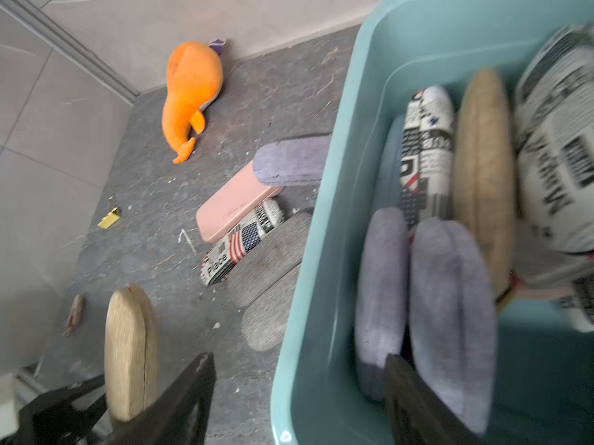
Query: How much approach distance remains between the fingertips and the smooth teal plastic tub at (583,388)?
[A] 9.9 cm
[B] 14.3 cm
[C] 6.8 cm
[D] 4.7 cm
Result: C
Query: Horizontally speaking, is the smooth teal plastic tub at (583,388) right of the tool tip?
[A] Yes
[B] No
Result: A
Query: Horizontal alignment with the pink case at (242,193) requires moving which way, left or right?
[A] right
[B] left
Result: B
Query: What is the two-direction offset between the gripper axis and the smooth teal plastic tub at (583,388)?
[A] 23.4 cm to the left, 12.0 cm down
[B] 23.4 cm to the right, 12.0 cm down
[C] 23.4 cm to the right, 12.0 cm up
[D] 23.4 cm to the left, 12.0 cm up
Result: B
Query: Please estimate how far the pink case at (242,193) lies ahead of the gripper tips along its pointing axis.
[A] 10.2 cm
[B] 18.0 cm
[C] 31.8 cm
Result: C
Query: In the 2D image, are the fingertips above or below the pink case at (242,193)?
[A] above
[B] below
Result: B
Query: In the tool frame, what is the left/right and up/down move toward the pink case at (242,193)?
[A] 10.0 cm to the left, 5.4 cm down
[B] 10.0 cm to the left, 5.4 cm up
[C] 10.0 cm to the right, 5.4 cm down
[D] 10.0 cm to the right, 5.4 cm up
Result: A
